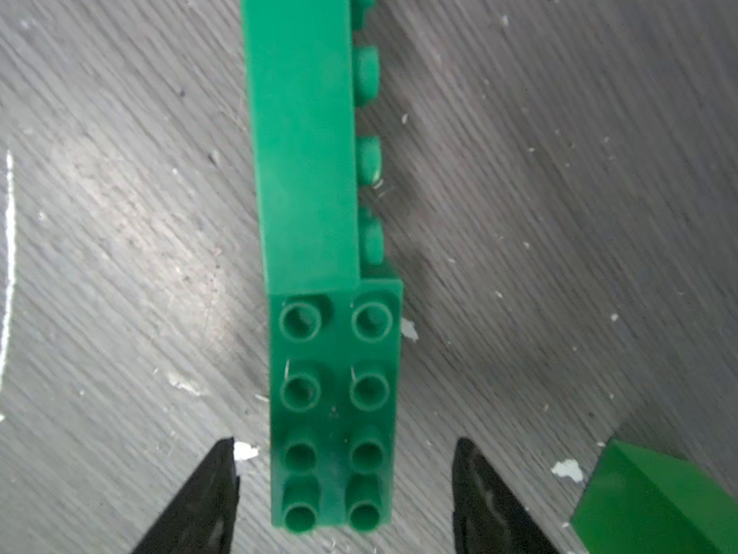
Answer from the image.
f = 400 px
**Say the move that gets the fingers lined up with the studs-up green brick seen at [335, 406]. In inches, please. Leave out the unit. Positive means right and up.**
-0.2, 0.5

